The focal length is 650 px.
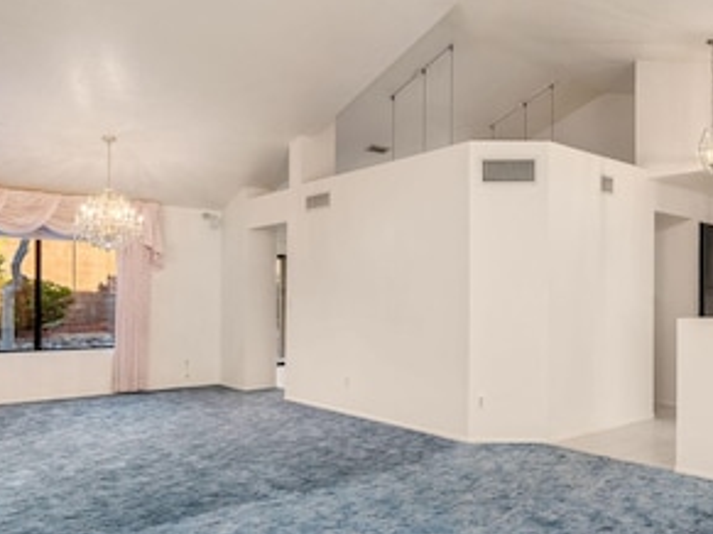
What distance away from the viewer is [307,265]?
801 cm

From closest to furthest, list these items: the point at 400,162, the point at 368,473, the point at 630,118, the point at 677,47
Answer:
1. the point at 368,473
2. the point at 677,47
3. the point at 400,162
4. the point at 630,118

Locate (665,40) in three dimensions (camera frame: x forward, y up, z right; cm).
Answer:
(539, 200, 273)

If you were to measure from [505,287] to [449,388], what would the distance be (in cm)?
108

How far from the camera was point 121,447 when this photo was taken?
19.6 ft

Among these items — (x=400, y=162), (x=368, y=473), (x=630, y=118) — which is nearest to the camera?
(x=368, y=473)

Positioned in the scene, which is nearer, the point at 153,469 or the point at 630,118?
the point at 153,469

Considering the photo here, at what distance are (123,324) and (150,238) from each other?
1.20 metres

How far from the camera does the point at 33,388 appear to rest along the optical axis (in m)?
8.97

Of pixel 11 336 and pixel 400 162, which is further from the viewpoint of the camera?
pixel 11 336

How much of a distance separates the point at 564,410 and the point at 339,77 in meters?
4.24

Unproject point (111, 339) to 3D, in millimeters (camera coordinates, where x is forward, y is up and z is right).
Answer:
(9668, -1029, -3178)

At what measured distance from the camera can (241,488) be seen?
4.50 metres

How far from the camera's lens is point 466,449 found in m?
5.26

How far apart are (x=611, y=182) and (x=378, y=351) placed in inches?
115

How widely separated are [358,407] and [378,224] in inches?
78.5

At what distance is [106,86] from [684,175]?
5653 mm

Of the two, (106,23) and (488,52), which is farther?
(488,52)

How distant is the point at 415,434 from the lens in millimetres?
5976

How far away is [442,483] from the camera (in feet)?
14.2

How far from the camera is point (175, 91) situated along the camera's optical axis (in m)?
7.12

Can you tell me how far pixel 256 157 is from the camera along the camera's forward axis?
8842mm

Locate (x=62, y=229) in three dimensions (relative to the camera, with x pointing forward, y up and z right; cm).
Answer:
(914, 43, -352)
